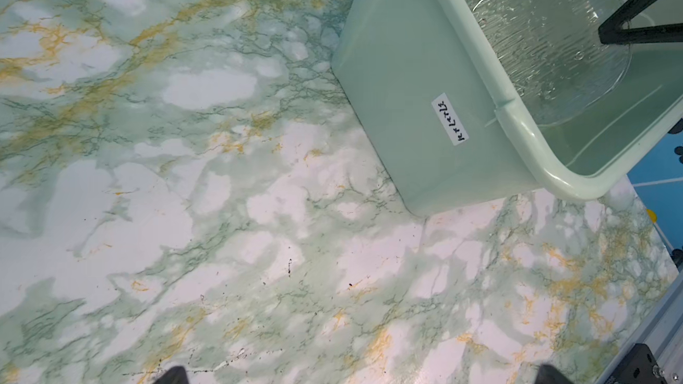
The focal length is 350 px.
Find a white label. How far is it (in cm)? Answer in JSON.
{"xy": [444, 108], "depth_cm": 27.1}
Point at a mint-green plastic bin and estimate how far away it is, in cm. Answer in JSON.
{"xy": [412, 54], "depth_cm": 27.4}
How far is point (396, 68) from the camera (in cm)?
29.8
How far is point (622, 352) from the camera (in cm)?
45.6
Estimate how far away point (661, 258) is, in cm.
54.4
